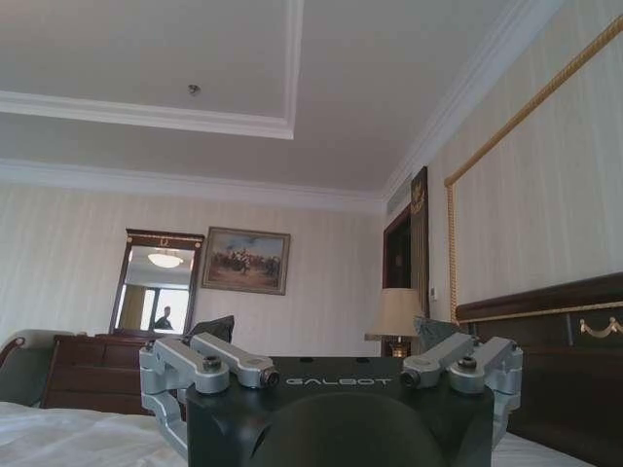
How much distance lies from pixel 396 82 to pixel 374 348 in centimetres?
234.1

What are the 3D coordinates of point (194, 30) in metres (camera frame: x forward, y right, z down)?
(2.150, -0.644, -1.165)

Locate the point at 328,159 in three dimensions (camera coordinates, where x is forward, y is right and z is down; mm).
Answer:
(3299, 181, -660)

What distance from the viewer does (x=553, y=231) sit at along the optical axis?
137.2 centimetres

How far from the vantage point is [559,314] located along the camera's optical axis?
1240 mm

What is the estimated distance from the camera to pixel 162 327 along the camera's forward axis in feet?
11.296

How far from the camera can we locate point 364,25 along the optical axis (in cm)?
191.1

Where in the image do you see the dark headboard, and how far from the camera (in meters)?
(555, 322), 1.255 meters

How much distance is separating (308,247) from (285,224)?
0.325 metres

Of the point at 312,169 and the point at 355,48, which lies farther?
the point at 312,169

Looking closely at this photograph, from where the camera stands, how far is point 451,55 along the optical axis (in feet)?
6.799

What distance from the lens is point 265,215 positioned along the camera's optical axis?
3820 millimetres

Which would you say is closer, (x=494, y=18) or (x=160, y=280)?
(x=494, y=18)

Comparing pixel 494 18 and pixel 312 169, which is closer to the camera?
pixel 494 18

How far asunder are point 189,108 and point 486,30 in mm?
2059

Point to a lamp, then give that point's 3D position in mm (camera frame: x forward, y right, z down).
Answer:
(394,315), at (2256, 516, 477)

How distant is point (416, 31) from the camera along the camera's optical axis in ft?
6.318

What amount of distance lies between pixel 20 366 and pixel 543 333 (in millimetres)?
3344

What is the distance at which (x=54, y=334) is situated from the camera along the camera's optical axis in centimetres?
295.4
